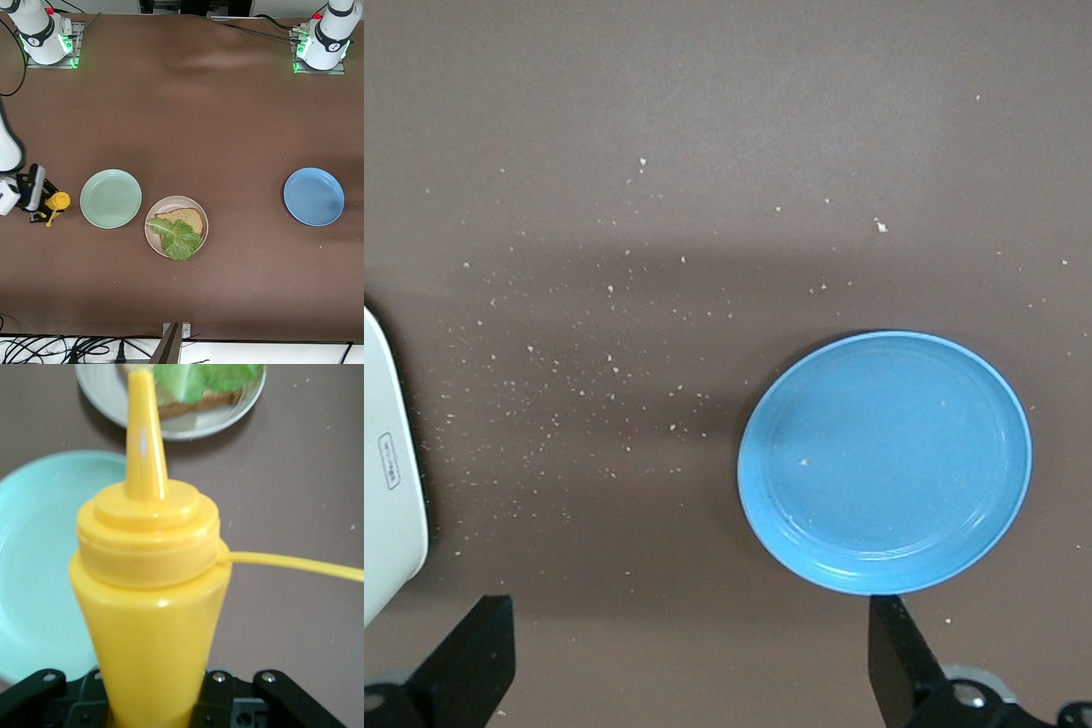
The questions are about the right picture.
the blue plate at (884, 460) left or right of hand: right
end effector approach offset of the blue plate at (884, 460): 26.0 centimetres
